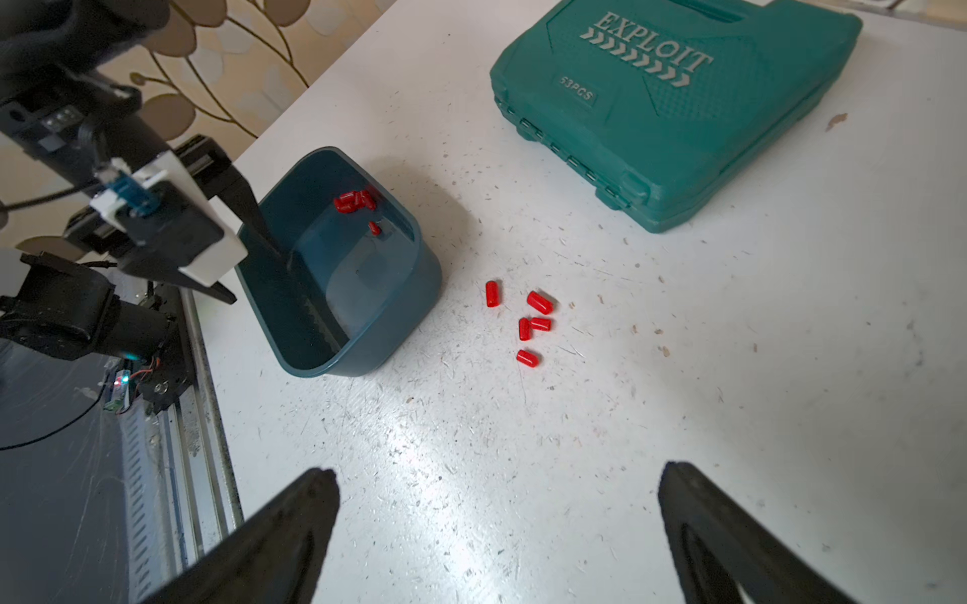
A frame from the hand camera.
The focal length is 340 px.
Operator: Depth estimate for the dark teal storage box at [340, 298], please.
Robot: 37.8 cm
Operator: I need the approach-axis distance from the fingertips to the green case at [656, 91].
Robot: 24.4 cm
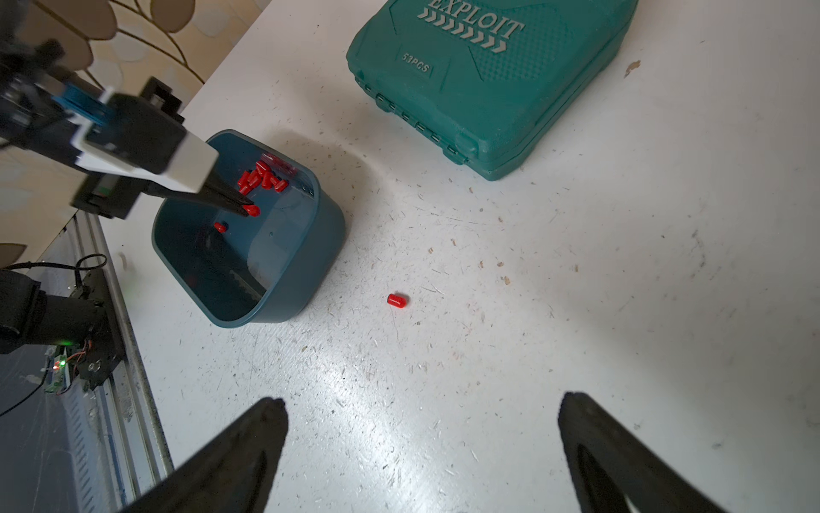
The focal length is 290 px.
Operator: Depth estimate for the green EXPLOIT case at [479, 70], please.
Robot: 25.9 cm
Operator: I need the approach-axis distance from the fingertips to the shallow teal plastic box at [249, 273].
Robot: 24.6 cm
